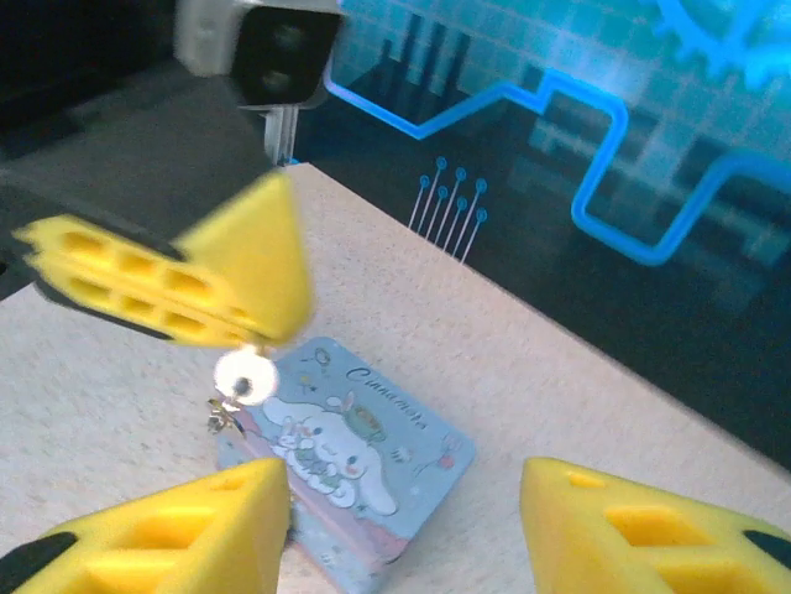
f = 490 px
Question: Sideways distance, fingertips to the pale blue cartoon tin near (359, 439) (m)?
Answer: Left 0.031 metres

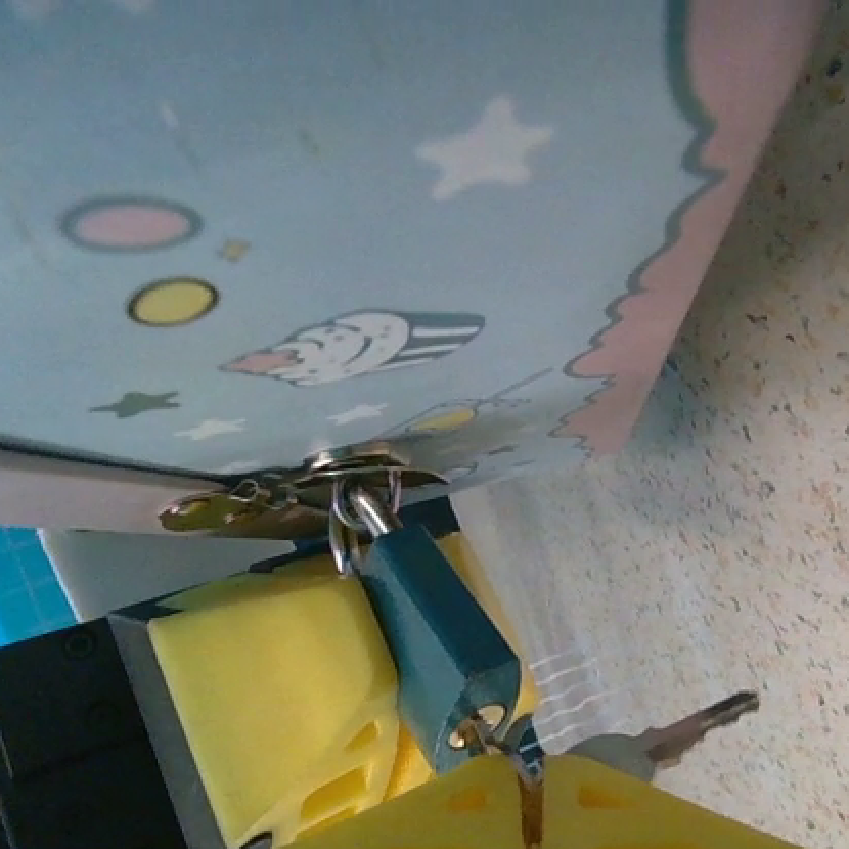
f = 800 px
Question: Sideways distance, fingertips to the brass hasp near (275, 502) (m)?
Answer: Left 0.035 metres

